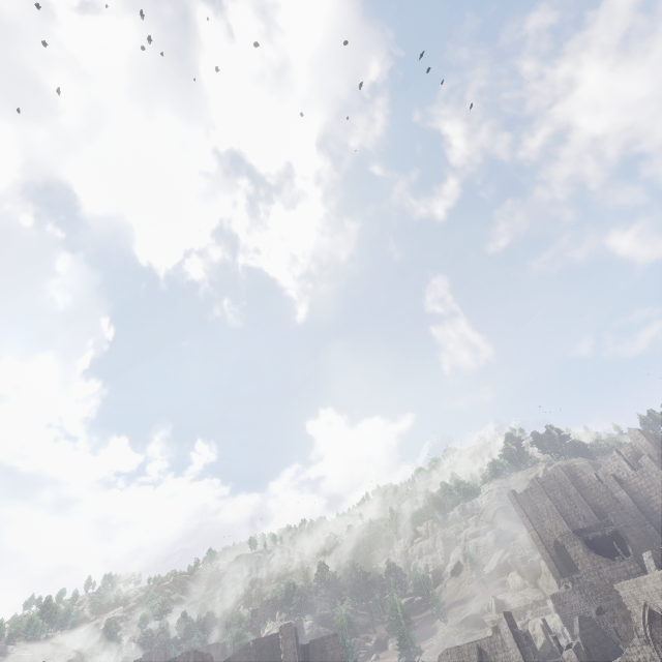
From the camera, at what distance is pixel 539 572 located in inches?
2579

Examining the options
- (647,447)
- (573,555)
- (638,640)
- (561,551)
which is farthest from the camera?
(561,551)

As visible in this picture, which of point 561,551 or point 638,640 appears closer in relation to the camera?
point 638,640

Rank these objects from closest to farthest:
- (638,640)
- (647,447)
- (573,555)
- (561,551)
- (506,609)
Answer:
(638,640) < (573,555) < (647,447) < (561,551) < (506,609)

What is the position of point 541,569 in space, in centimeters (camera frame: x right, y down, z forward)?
(4177, 4732, 6569)

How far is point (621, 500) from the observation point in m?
42.2

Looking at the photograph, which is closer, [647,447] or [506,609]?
[647,447]

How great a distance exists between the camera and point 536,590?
64625 millimetres

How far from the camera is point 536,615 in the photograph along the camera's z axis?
2207 inches

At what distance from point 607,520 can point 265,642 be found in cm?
4571

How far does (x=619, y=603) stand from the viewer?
33812 millimetres

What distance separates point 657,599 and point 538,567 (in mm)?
53175

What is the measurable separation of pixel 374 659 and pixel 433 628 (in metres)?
15.6

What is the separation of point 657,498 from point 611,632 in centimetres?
1627

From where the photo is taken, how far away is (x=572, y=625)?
4153cm

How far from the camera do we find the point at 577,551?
37656 mm

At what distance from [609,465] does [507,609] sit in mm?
37485

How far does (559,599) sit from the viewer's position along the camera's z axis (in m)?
43.2

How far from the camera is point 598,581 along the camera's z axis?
35594 millimetres

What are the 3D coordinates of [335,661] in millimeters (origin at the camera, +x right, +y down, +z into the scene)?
(625, 44399, 44469)

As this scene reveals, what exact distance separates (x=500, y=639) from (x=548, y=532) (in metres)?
21.6

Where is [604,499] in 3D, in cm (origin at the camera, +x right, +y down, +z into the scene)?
(3634, 2233, 4397)

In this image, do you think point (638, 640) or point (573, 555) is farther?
point (573, 555)
